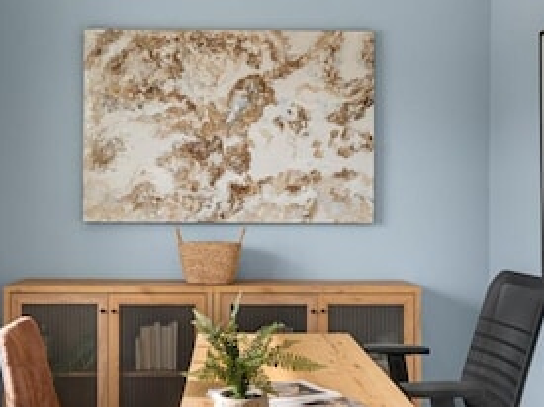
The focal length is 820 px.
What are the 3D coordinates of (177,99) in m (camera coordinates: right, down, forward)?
(-0.48, -0.52, 4.13)

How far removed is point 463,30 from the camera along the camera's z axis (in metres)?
4.32

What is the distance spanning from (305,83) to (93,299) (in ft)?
4.98

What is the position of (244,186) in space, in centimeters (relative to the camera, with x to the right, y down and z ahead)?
(-14, -8, 416)

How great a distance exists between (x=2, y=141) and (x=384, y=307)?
2076 millimetres

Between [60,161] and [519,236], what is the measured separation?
7.45 feet

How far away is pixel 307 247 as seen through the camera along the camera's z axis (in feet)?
13.9

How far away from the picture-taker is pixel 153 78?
4127 millimetres

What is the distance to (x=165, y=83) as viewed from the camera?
413 centimetres

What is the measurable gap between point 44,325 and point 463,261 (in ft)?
7.02

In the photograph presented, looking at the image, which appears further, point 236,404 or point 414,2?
point 414,2

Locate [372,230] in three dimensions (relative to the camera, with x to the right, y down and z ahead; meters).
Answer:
(0.51, 0.14, 4.26)

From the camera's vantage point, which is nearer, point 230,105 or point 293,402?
point 293,402

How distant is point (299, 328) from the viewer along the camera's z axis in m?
3.85

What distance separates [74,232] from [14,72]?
87 cm

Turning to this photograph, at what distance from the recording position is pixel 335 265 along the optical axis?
4.24 metres

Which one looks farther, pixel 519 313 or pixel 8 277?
pixel 8 277

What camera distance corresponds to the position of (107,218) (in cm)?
410

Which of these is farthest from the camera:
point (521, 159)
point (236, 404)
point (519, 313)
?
point (521, 159)

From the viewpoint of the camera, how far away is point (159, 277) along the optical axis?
4150 mm

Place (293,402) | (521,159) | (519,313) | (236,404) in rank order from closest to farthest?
(236,404) < (293,402) < (519,313) < (521,159)

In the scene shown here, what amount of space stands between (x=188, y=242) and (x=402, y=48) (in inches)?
58.6

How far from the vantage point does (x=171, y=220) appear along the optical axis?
163 inches
